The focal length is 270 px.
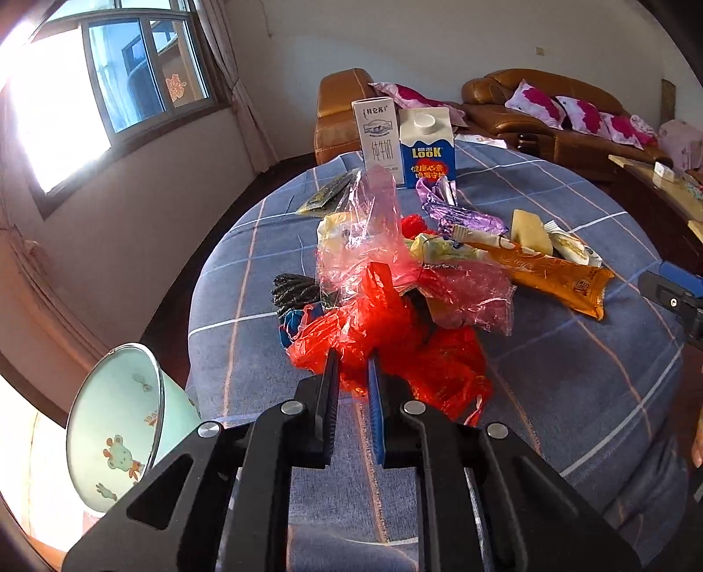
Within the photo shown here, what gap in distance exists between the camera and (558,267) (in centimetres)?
16.0

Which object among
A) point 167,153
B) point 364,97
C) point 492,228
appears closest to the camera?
point 492,228

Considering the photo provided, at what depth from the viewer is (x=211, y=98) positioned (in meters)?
1.627

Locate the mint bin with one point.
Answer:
[128,423]

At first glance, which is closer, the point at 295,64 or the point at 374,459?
the point at 374,459

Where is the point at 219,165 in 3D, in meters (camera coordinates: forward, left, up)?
(1.749, 1.010, 0.941)

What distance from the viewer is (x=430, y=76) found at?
1832 mm

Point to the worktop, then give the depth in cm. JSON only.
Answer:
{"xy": [571, 387], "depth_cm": 11.9}

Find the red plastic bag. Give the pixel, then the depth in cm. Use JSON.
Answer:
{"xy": [387, 348], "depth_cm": 12.1}

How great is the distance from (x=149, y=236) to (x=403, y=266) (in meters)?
1.489

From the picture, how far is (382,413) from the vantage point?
0.251ft

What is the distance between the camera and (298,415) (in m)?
0.072

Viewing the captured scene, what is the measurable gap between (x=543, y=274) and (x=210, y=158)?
6.880 ft

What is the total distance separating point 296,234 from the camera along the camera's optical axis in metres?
0.317

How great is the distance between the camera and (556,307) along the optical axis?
0.556 ft

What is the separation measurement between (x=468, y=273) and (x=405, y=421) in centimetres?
8.9

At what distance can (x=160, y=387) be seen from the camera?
0.197 meters

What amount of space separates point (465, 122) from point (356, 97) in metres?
0.999

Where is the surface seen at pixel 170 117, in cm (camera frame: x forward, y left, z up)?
(121.7, 119.5, 112.9)

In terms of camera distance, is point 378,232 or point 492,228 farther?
point 492,228
